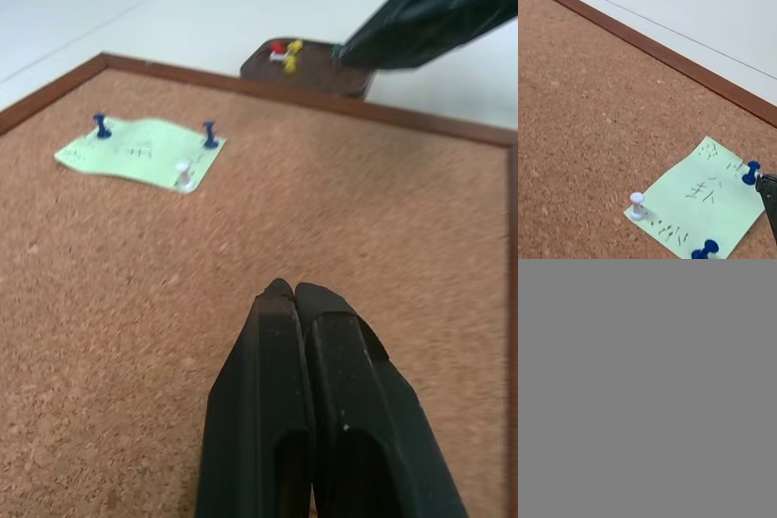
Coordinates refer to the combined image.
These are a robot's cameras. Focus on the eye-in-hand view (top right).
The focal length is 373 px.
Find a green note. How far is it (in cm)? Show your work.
Pixel: (698, 206)
Opposite edges: (665, 173), (743, 235)
Size in the image = sqrt((743 - 665)^2 + (235 - 173)^2) = 100 px
Physical size ≈ 4.9 cm
Distance = focal length * physical size / size in the image = 373 * 4.9 / 100 = 18.3 cm
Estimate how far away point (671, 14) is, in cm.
35.6
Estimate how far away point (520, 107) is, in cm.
23.9
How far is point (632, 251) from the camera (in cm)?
16.9
